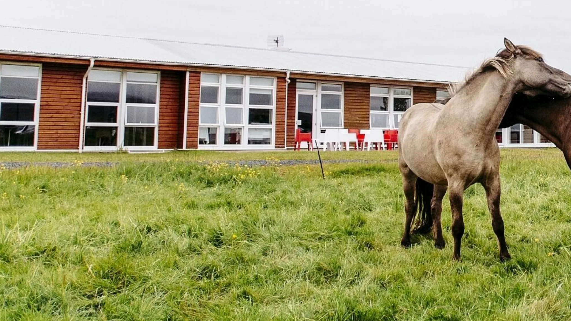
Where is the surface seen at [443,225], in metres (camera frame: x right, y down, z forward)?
(2.18, 0.89, 6.29)

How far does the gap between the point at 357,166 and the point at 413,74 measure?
15.6m

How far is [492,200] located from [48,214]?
5220mm

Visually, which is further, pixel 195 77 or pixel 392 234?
pixel 195 77

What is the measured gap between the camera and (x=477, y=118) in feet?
15.2

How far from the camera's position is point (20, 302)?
12.3 ft

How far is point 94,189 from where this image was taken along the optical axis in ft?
27.6

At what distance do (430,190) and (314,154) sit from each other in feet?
37.2

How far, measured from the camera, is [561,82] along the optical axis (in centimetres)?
443

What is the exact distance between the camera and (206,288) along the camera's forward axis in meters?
4.07

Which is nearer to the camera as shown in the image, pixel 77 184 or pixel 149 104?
pixel 77 184

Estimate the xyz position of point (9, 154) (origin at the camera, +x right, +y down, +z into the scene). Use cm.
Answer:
(-819, -16, 1670)

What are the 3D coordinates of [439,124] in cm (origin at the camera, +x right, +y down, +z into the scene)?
(168, -39, 498)

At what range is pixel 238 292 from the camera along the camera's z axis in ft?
12.8

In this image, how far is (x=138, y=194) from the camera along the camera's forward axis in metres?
8.00

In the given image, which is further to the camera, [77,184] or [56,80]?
[56,80]

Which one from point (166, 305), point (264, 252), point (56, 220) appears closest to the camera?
point (166, 305)

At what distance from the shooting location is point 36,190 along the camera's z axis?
8.16 metres

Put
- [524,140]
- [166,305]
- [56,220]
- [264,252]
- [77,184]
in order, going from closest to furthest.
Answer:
[166,305] → [264,252] → [56,220] → [77,184] → [524,140]

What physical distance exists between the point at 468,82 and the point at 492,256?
1.88m

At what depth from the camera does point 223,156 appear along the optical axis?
50.6 ft

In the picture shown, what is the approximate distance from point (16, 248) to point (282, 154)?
12.4 metres

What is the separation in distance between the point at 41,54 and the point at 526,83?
17.8m
